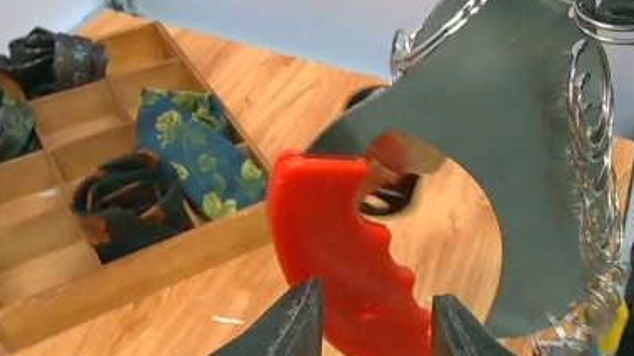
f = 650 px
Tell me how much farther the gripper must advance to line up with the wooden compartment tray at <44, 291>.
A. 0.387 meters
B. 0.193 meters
B
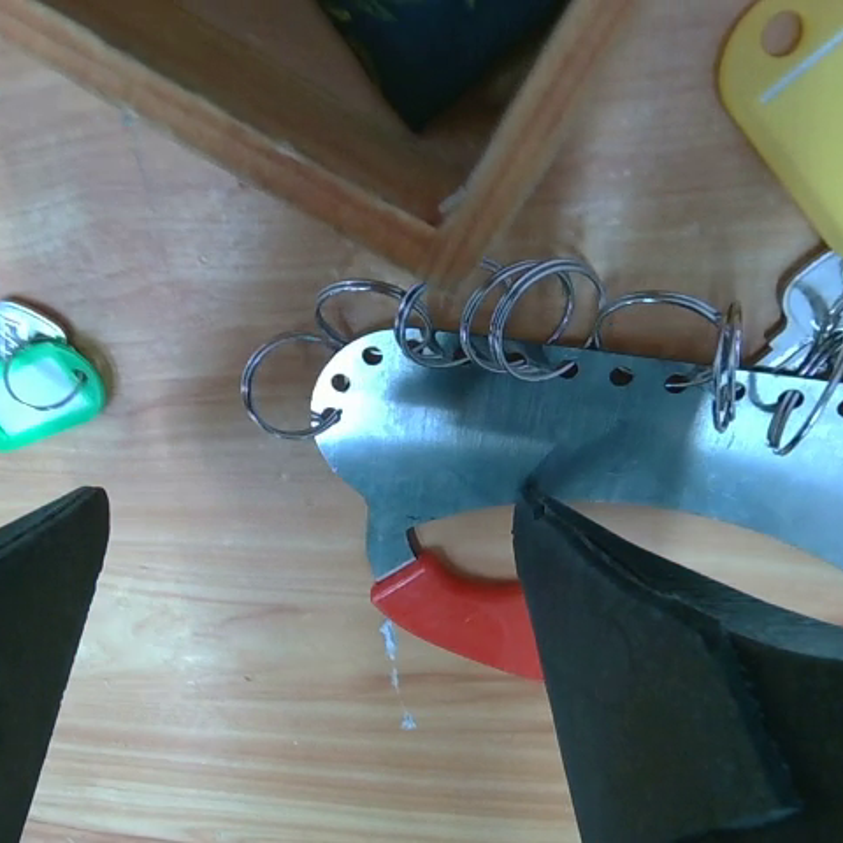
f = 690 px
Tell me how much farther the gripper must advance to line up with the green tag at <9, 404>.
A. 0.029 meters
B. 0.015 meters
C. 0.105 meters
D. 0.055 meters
A
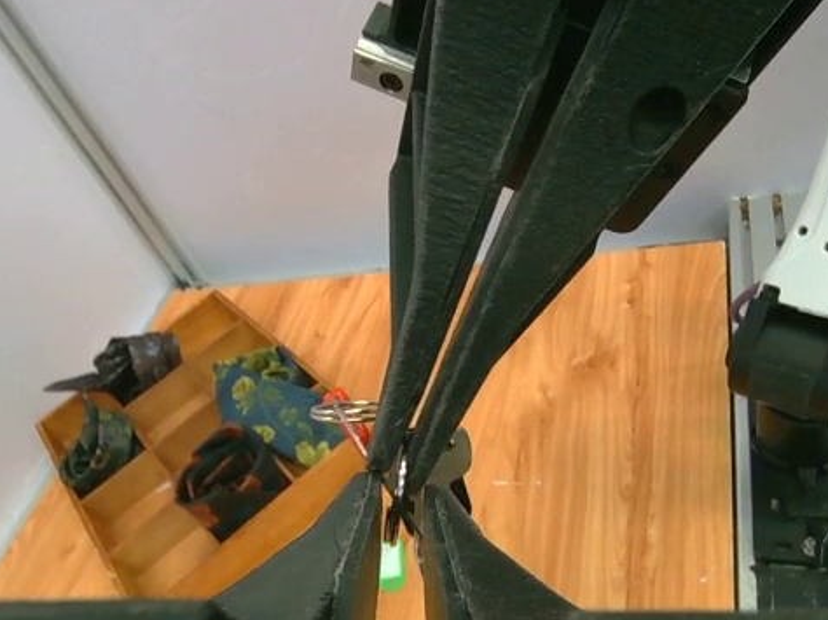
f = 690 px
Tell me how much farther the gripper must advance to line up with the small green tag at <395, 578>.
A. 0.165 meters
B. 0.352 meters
A
